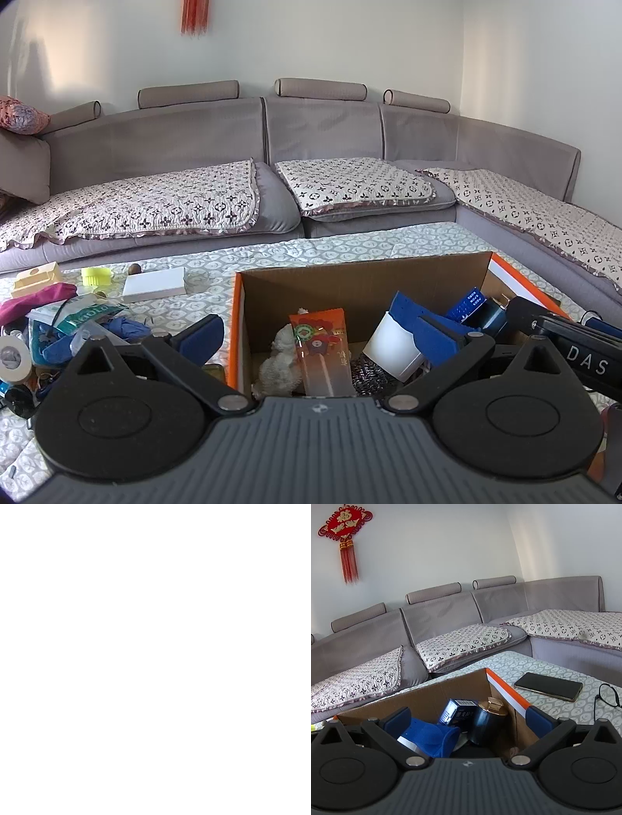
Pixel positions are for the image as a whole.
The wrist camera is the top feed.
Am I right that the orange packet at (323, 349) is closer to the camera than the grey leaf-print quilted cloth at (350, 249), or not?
yes
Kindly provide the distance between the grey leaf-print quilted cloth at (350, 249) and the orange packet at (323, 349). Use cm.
24.2 cm
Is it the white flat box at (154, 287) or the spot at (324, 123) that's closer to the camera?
the white flat box at (154, 287)
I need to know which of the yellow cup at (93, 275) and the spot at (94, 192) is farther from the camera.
the spot at (94, 192)
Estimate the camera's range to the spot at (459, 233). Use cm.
47.3 cm
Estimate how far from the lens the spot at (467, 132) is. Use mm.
1431 mm
